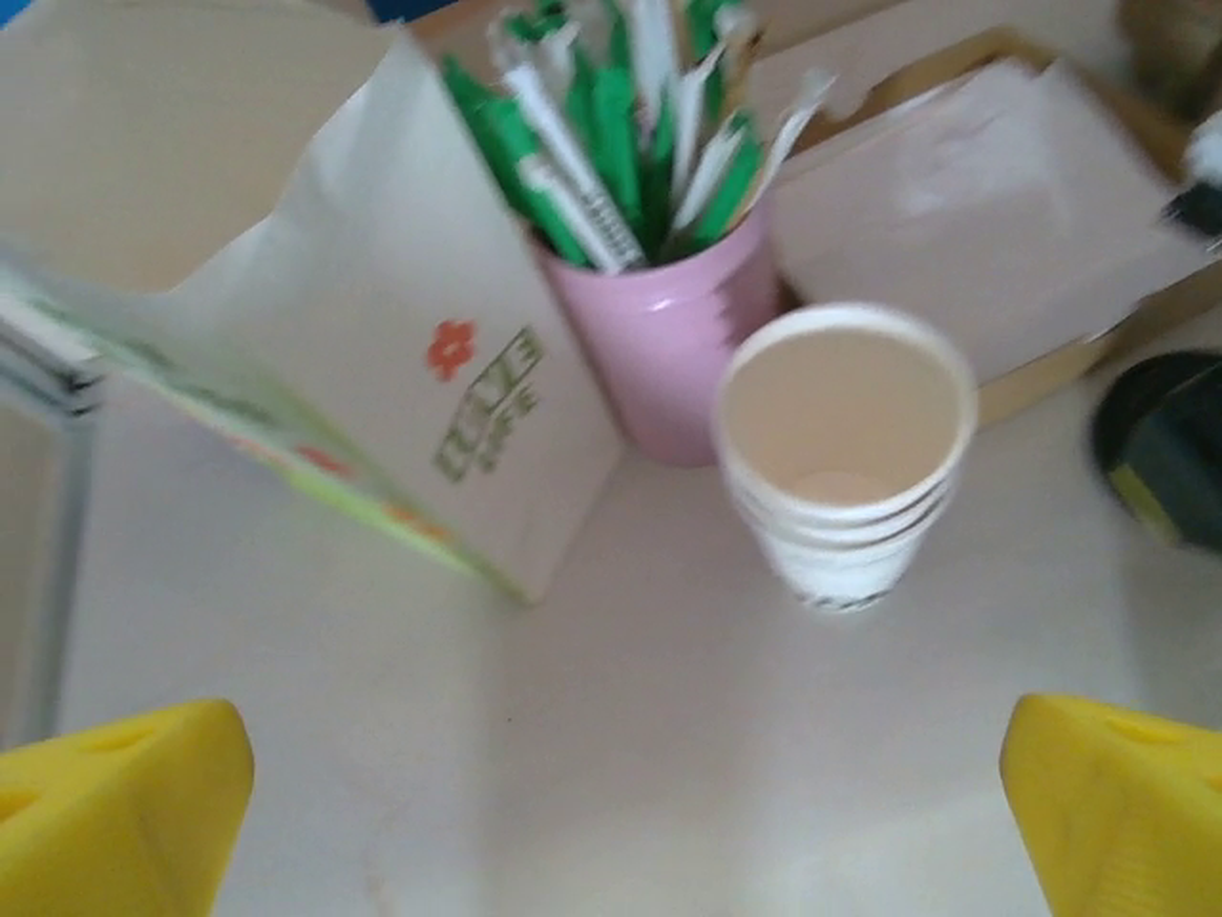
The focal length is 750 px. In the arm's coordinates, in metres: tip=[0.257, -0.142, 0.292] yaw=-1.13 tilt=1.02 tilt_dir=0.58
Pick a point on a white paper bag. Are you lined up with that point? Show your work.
White paper bag: at (382, 325)
Where the gripper would land, going straight down: (768, 871)
Error right in the picture ≈ -0.100 m
Error up in the picture ≈ 0.156 m
Picture right, in the arm's axes = (cos(yaw), sin(yaw)) = (cos(-1.13), sin(-1.13)) = (0.427, -0.904)
Picture up, in the arm's axes = (-sin(yaw), cos(yaw)) = (0.904, 0.427)
Move = error right * picture right + error up * picture up = -0.100 * (0.427, -0.904) + 0.156 * (0.904, 0.427) = (0.098, 0.157) m
Goal = tip + move = (0.257, -0.142) + (0.098, 0.157) = (0.355, 0.015) m
Distance to move = sqrt(0.098^2 + 0.157^2) = 0.185 m
Lined up (within 0.02 m)? 0.185 >= 0.02, so no
